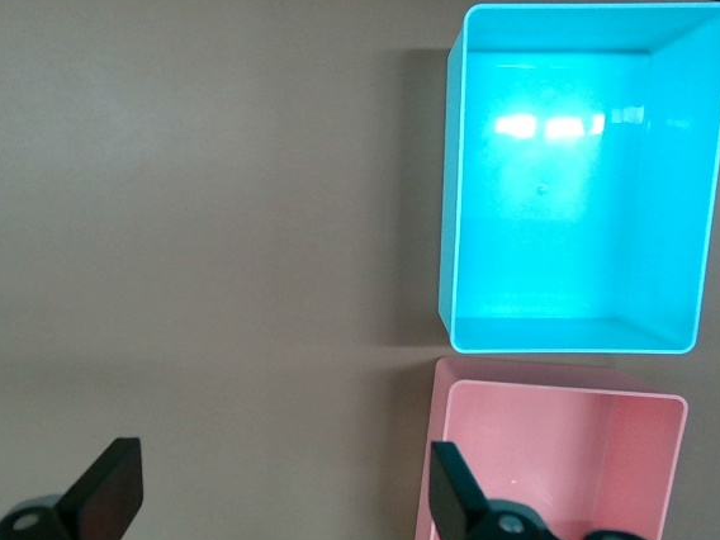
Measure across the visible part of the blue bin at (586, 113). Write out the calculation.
True span ≈ 31.5 cm
Edge pixels: (580, 351), (583, 5)
Span in the image = √((583 - 580)² + (351 - 5)²) = 346 px
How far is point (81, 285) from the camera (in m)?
0.573
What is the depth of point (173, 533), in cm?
61.9
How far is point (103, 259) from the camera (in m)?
0.568
